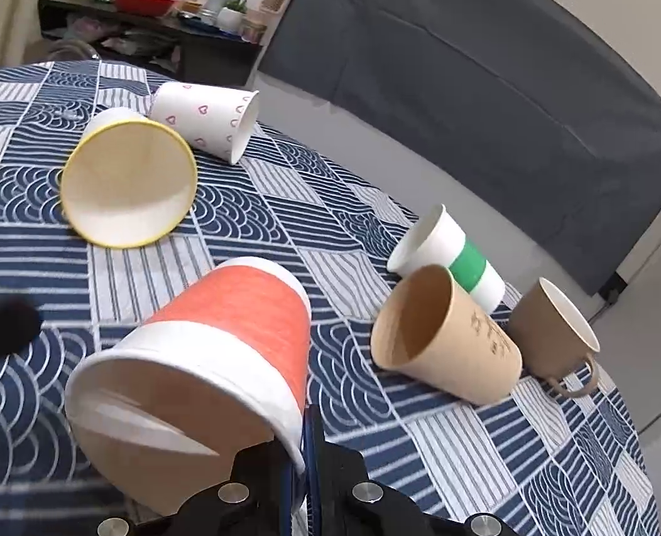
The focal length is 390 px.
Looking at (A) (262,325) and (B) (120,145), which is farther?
(B) (120,145)

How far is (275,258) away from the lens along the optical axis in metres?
0.26

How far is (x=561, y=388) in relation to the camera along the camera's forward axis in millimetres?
318

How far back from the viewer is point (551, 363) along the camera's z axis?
0.32 meters

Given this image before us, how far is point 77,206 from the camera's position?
17.3 cm

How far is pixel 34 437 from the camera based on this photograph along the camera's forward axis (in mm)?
98

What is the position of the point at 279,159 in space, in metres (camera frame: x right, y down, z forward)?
(-0.056, -0.125, 0.429)

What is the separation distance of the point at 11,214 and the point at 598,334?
49.98 inches

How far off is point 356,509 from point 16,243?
205 mm

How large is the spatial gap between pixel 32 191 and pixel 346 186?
0.35 meters

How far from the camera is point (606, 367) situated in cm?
83.1

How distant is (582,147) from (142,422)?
3.557ft

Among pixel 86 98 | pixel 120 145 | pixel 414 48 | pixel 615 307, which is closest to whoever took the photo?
pixel 120 145

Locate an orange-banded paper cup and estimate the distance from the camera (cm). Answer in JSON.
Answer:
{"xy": [227, 343], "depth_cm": 9.2}

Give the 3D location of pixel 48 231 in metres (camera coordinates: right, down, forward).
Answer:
(-0.157, -0.027, 0.175)

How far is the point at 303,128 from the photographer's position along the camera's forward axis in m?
1.03

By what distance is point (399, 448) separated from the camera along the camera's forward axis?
185 mm

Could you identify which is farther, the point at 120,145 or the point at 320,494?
the point at 120,145
